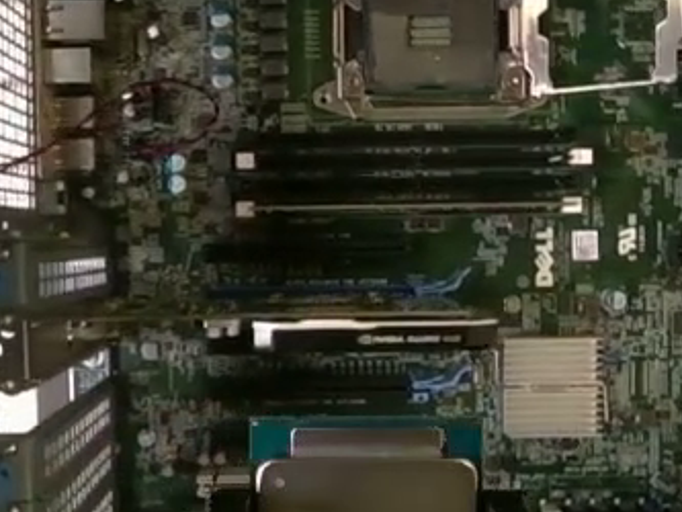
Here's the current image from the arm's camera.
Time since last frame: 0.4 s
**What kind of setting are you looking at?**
The inside of a computer, over its motherboard

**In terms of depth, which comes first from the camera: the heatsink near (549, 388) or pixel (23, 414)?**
Pixel (23, 414)

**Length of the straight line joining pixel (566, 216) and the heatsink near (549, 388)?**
Roughly 77 mm

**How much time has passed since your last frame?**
0.4 s

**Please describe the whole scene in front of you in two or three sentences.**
I'm looking at a green computer motherboard with a processor socket near the top and long dark memory slots below it. Further down there are expansion slots, some with blue latches, a card fitted in one of them, and a silver finned heatsink to the right. Metal slot brackets run along the left, and a grey metallic piece over a teal part sits at the bottom.

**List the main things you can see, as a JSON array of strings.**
["green motherboard", "processor socket", "memory slots", "expansion slots", "expansion card", "silver finned heatsink", "blue latches", "metal slot brackets", "thin dark wire", "grey metallic piece over a teal part"]

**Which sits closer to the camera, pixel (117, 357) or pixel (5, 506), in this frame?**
Pixel (5, 506)

